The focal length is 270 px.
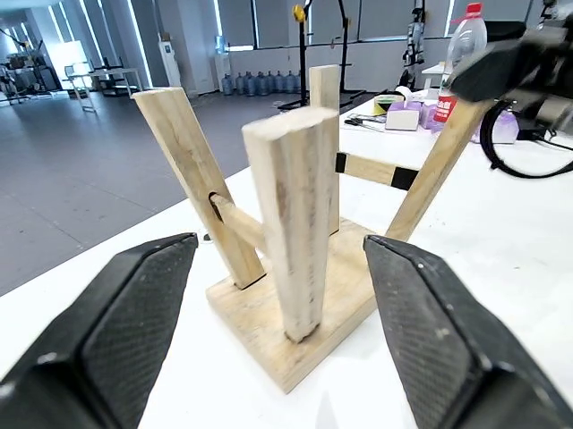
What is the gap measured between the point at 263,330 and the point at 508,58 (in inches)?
9.74

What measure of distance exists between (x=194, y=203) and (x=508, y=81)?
22.4cm

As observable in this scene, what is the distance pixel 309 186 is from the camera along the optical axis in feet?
0.442

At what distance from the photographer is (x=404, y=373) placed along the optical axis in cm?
7.0

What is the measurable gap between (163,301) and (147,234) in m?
0.381

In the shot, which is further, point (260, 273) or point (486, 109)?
point (260, 273)

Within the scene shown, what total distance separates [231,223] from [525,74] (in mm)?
207

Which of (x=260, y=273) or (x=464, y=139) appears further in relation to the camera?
(x=260, y=273)

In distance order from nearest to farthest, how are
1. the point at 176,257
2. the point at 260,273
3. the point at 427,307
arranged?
the point at 427,307
the point at 176,257
the point at 260,273

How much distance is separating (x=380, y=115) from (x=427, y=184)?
2.918 ft

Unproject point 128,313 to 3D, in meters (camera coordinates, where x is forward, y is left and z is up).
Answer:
(0.061, 0.035, -0.019)

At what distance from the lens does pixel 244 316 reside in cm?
25.7

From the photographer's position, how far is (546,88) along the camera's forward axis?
0.152 metres

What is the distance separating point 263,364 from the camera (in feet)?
0.745

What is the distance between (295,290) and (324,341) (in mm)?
75

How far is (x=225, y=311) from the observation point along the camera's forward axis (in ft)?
0.878

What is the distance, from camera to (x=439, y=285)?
61 millimetres

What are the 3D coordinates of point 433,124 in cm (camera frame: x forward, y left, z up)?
(76.4, -41.3, 29.3)

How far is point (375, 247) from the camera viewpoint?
8.9 cm

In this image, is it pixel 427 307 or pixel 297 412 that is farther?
pixel 297 412

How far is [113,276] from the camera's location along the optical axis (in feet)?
0.208

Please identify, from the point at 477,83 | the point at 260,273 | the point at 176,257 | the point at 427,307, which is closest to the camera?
the point at 427,307

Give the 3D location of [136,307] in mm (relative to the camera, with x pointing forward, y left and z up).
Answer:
(63, 35, -18)
